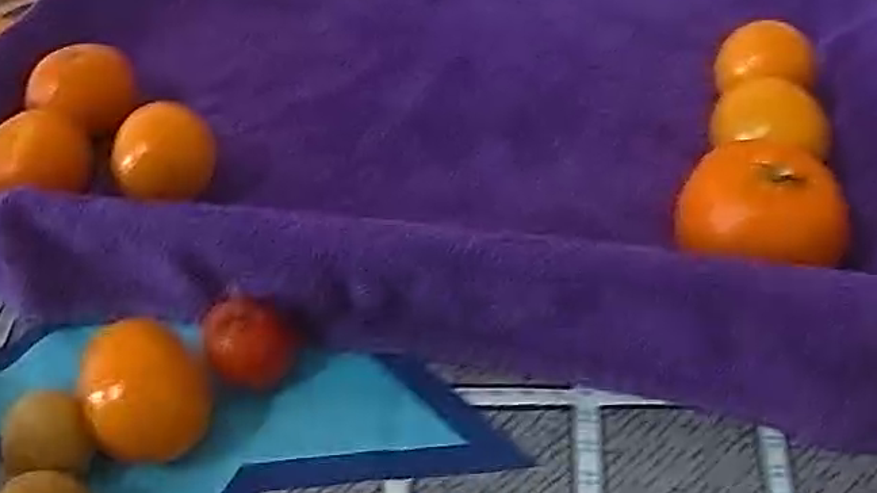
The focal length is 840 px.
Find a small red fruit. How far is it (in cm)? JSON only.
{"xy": [252, 347], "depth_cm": 18.9}
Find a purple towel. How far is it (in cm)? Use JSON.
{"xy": [455, 96], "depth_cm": 26.8}
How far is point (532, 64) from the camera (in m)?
0.280
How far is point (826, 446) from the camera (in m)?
0.185
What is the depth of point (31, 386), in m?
0.196
